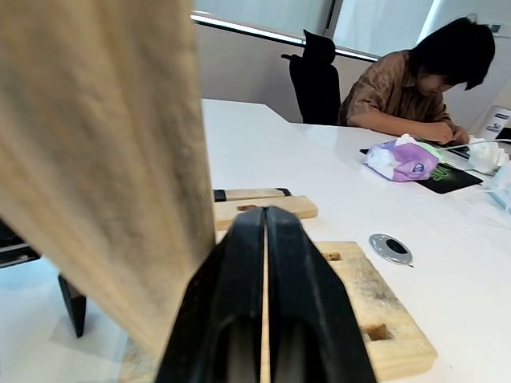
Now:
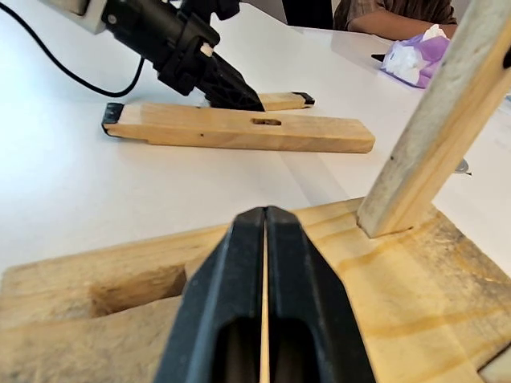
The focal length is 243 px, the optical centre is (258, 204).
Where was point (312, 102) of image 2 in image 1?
[289, 195]
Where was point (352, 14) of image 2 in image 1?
[350, 112]
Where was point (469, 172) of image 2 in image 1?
[411, 264]
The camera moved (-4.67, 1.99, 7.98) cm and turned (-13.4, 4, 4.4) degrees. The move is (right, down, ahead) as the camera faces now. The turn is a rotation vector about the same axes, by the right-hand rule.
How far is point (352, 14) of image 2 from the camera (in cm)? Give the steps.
Same point in image 1: (350, 112)
Lens distortion: small
Without the rotation = (350, 112) rotated by (13.4, -4, -4.4) degrees = (331, 35)
Parallax in x = 331 − 352 = -21 px
Pixels from centre = 331 − 258 = 73 px
Depth = (focal length × move right − pixels from centre × move ahead) ÷ parallax = (243 × (-4.67) − 73 × 7.98) ÷ (-21) = (-1134.81 − 582.54) ÷ (-21) = -1717.35 ÷ (-21) = 81.8 cm
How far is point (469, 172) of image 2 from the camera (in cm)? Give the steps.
Same point in image 1: (411, 264)
Lens distortion: small
Without the rotation = (411, 264) rotated by (13.4, -4, -4.4) degrees = (387, 194)
Parallax in x = 387 − 469 = -82 px
Pixels from centre = 387 − 258 = 129 px
Depth = (focal length × move right − pixels from centre × move ahead) ÷ parallax = (243 × (-4.67) − 129 × 7.98) ÷ (-82) = (-1134.81 − 1029.42) ÷ (-82) = -2164.23 ÷ (-82) = 26.4 cm
